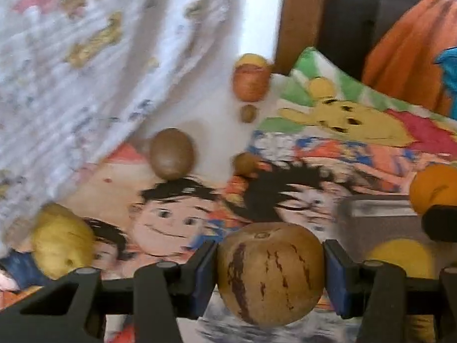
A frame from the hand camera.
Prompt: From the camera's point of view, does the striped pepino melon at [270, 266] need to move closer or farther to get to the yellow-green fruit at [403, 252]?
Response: farther

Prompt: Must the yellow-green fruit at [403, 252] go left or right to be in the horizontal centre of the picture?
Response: left

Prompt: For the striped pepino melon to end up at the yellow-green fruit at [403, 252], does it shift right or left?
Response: right

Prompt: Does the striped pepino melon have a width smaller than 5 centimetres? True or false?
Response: True.

